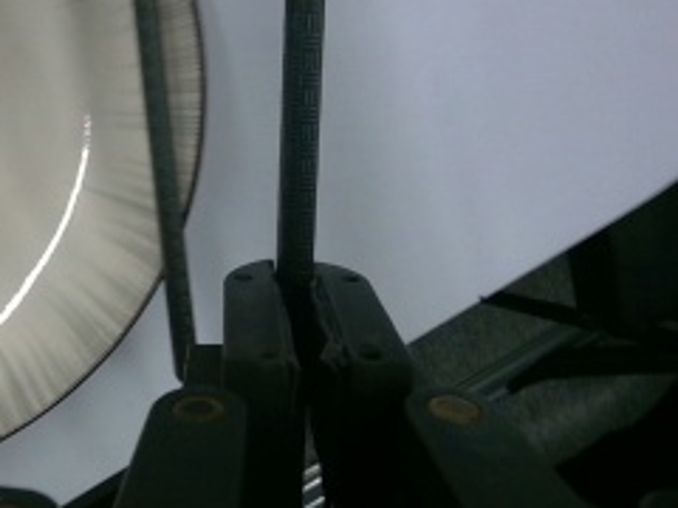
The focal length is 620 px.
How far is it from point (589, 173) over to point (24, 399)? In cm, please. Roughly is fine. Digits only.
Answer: 21
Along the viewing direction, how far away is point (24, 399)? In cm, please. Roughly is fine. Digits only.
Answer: 14
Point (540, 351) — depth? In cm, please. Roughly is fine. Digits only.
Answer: 120
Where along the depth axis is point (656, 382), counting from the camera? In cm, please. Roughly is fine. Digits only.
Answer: 133
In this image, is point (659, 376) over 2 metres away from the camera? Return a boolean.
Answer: false
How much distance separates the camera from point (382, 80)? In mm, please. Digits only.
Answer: 197
